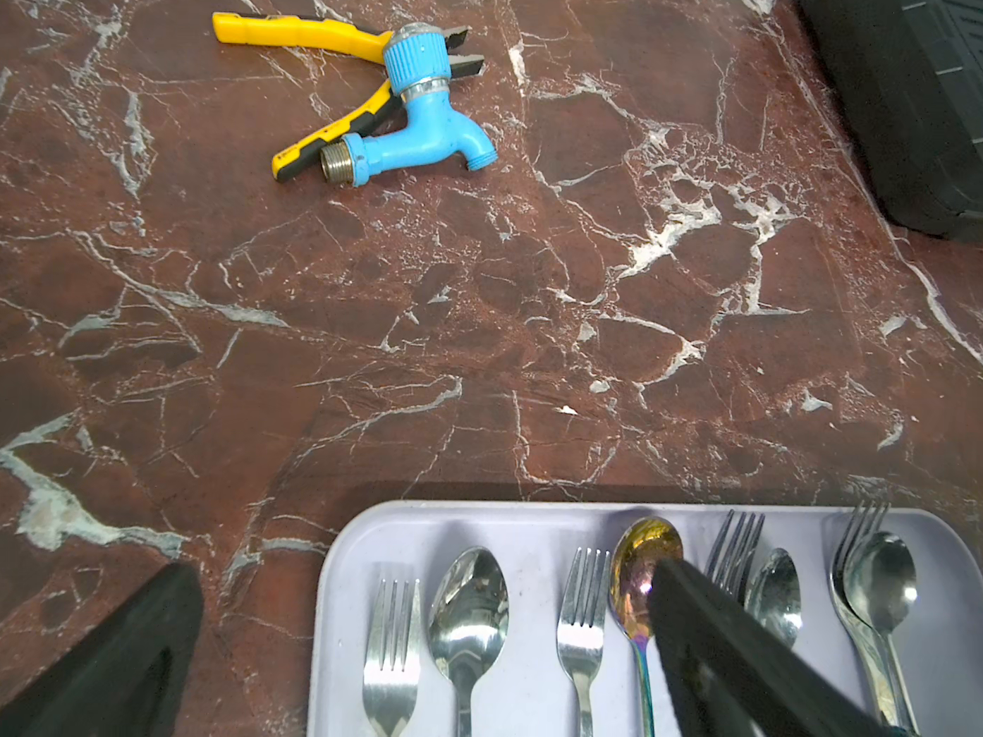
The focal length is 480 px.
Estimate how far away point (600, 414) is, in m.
0.274
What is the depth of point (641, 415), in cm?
28.0
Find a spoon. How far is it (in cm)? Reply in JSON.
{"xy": [469, 615], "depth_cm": 20.4}
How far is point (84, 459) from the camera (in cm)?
21.0
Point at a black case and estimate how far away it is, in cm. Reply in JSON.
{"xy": [972, 109], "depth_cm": 34.3}
